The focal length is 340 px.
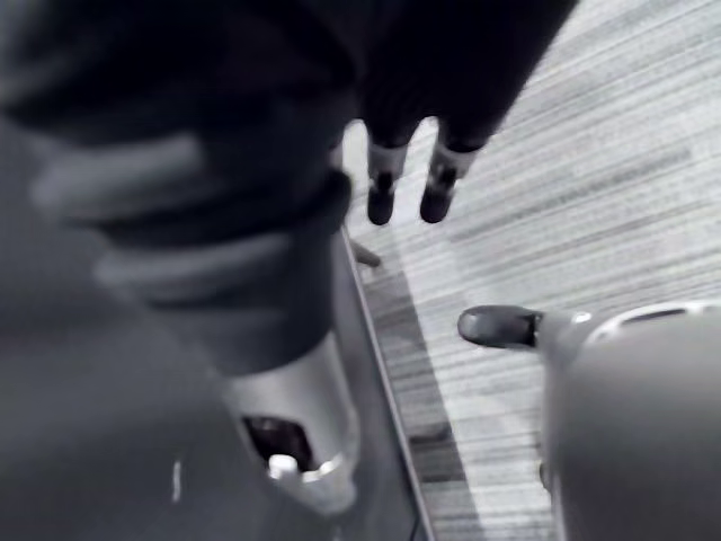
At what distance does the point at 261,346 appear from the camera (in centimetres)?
7.0

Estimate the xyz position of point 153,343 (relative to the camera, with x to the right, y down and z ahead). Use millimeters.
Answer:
(-101, 31, 173)

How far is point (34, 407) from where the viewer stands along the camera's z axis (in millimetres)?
123

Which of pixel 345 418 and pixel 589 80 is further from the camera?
pixel 589 80

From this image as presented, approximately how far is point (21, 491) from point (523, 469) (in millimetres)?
624

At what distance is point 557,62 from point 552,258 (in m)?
0.325

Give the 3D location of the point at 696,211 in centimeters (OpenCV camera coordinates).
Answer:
(48.9, -9.9, 49.2)

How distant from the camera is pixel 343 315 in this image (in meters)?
0.384

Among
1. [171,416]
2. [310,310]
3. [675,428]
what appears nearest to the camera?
[310,310]

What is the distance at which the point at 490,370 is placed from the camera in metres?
0.587

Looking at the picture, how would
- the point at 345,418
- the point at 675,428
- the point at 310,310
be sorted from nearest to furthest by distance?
the point at 310,310, the point at 345,418, the point at 675,428

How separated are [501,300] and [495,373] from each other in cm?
12.4

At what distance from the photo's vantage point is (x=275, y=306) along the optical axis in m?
0.066

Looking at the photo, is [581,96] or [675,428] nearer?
[675,428]

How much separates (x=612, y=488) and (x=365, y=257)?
0.522 m

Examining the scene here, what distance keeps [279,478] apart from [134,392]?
109 mm

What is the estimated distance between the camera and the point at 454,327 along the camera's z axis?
0.616 metres

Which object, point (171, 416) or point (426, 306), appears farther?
point (426, 306)

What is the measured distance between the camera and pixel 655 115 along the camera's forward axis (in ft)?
1.693

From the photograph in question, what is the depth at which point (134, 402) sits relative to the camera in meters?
0.155

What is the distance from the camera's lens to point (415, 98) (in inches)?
4.03

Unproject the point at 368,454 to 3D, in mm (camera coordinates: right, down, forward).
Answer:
(15, 168, 333)

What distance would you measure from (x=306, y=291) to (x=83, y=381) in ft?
0.427
